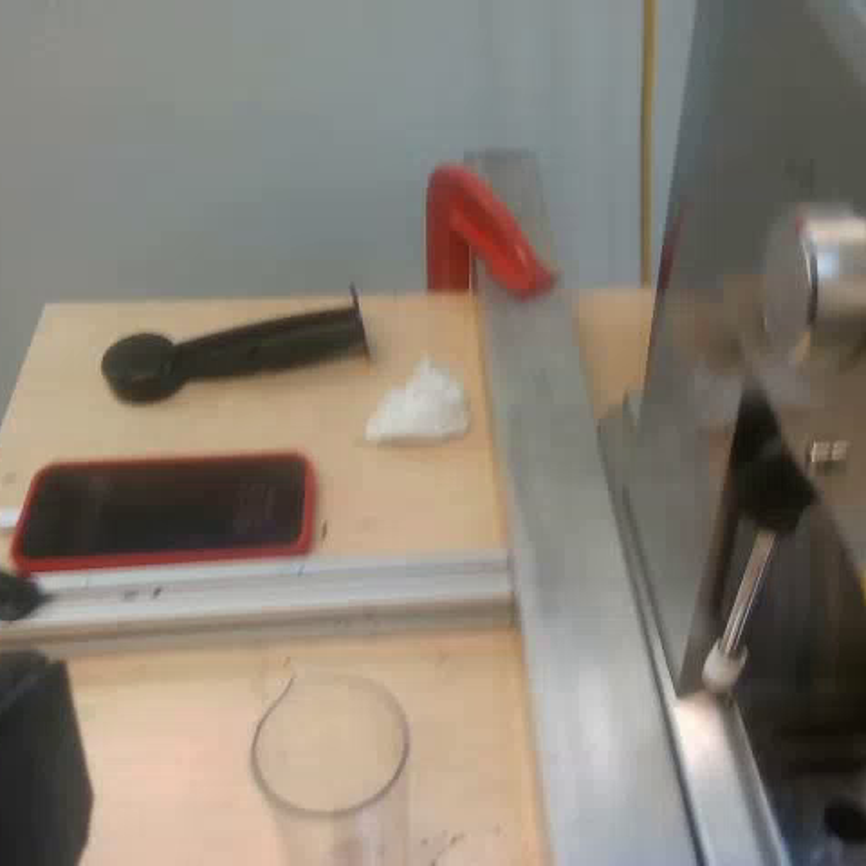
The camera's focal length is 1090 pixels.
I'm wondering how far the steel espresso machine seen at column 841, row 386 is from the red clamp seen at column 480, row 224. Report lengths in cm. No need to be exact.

40cm.

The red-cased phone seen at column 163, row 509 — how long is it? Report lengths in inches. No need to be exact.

6in.

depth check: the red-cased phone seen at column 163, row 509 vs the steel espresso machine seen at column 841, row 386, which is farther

The red-cased phone.

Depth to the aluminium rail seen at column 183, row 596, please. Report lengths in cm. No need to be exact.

50cm.

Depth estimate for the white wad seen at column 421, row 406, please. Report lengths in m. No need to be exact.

0.59m.

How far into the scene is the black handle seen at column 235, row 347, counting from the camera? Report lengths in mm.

633mm.

